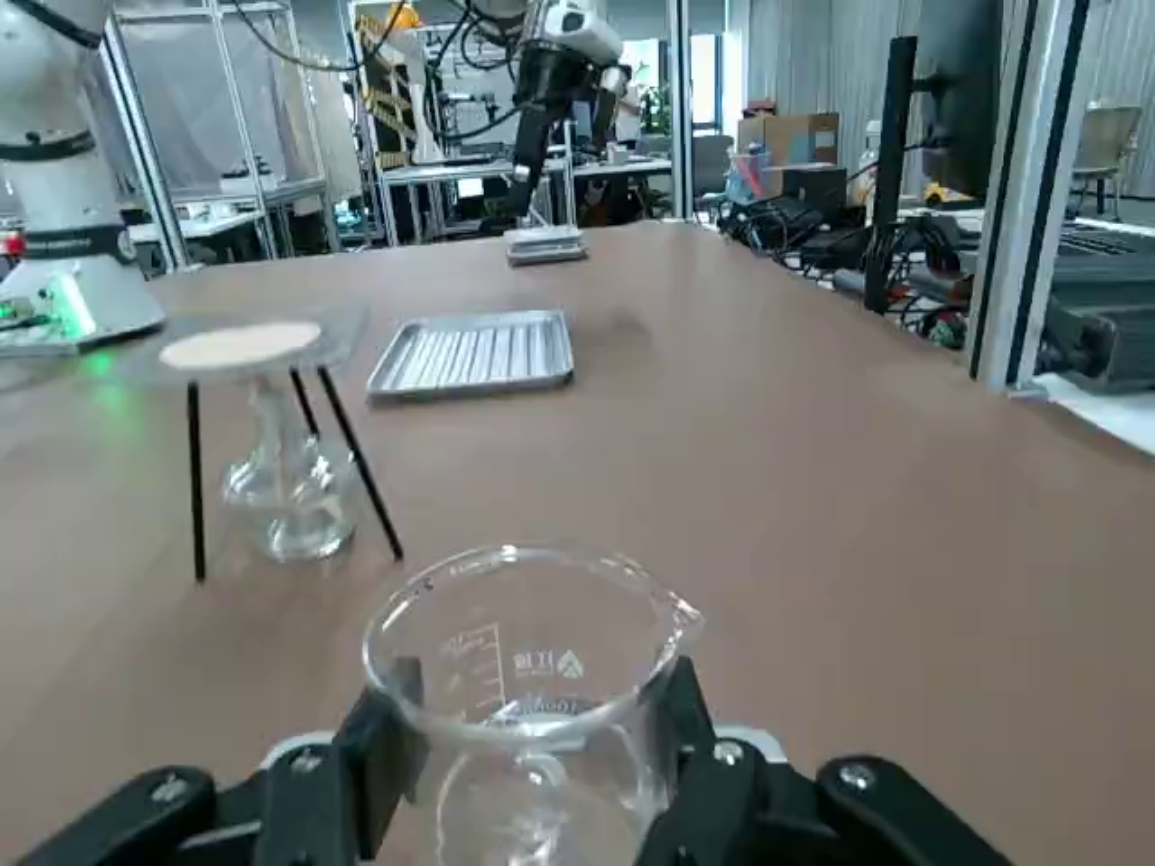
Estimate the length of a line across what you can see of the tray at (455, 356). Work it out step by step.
Actual size ≈ 20.1 cm
Edges: (377, 363), (571, 346)
Size in the image = √((571 − 377)² + (363 − 346)²) = 195 px
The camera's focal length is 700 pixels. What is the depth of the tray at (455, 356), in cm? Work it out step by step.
Distance from the camera = focal length × actual size ÷ size in the image = 700 × 20.1 ÷ 195 = 72.2 cm
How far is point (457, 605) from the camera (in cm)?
17.4
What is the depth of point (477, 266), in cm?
128.0
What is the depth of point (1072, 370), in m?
0.589
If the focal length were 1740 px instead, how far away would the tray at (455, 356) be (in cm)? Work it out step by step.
Distance from the camera = focal length × actual size ÷ size in the image = 1740 × 20.1 ÷ 195 = 179.4 cm
